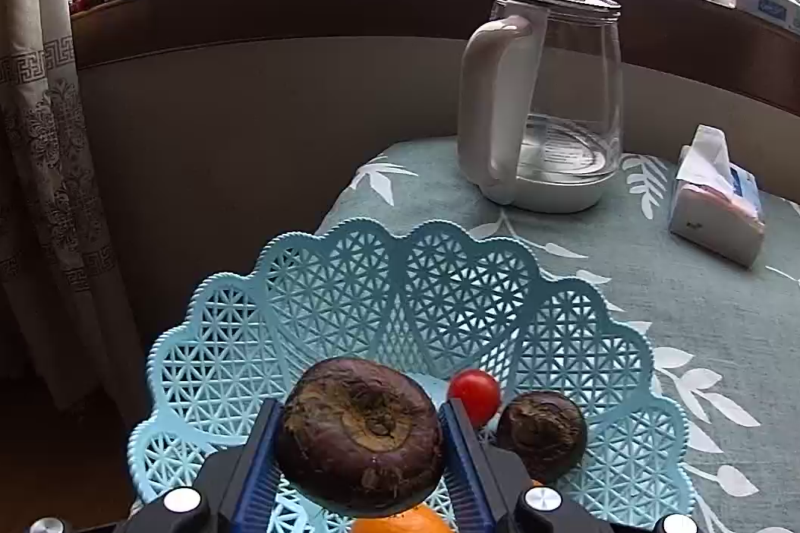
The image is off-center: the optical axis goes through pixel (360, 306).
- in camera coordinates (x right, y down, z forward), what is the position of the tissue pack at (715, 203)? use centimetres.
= 30.4, -7.8, 30.8
